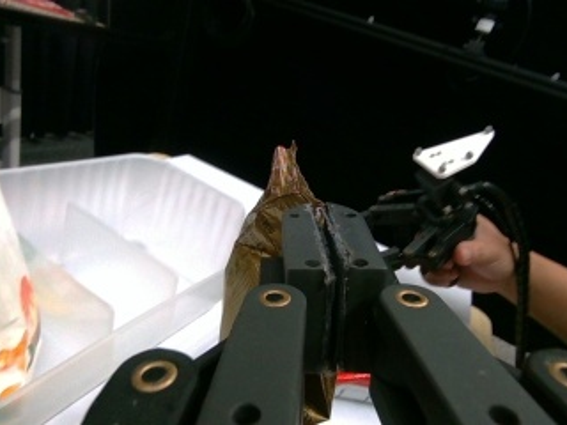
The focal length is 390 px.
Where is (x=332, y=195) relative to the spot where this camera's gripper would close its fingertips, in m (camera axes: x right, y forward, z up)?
(0.174, 1.336, 0.071)

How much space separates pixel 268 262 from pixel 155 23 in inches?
62.25

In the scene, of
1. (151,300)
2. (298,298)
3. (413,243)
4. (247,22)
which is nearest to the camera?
(298,298)

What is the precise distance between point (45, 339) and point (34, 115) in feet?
7.153

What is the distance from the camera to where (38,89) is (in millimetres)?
1972

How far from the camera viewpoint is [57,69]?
2.009 meters

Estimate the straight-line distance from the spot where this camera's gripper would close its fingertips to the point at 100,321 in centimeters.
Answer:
18.2

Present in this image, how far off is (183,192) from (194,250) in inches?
2.27

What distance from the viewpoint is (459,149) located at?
0.371 meters

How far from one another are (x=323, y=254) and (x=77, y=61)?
2.444m

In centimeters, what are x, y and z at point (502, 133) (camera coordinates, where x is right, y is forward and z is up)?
(65.9, 114.8, 23.7)

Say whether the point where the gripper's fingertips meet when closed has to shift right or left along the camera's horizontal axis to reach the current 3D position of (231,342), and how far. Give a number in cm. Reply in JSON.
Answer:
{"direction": "left", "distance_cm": 1.8}

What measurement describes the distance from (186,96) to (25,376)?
1.521 meters

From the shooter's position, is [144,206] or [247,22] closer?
[144,206]

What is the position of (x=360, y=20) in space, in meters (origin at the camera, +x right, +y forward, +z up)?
(0.243, 1.205, 0.605)

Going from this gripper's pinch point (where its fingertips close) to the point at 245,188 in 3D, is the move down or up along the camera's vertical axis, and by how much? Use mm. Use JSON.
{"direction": "up", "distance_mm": 47}

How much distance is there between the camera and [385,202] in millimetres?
436

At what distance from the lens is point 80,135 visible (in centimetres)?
232.4

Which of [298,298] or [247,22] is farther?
[247,22]

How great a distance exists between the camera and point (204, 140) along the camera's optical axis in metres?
1.642

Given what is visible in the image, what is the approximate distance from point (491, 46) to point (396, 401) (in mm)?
1305

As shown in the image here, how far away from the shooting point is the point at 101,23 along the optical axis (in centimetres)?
133.0

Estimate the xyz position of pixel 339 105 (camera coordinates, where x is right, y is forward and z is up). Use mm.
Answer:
(197, 1355, 377)

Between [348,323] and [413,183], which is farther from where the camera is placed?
[413,183]

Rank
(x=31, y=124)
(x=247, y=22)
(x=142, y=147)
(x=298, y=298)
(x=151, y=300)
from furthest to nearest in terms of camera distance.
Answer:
(x=31, y=124), (x=142, y=147), (x=247, y=22), (x=151, y=300), (x=298, y=298)

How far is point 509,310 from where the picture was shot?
1.315 m

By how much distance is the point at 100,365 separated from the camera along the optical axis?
23.3 centimetres
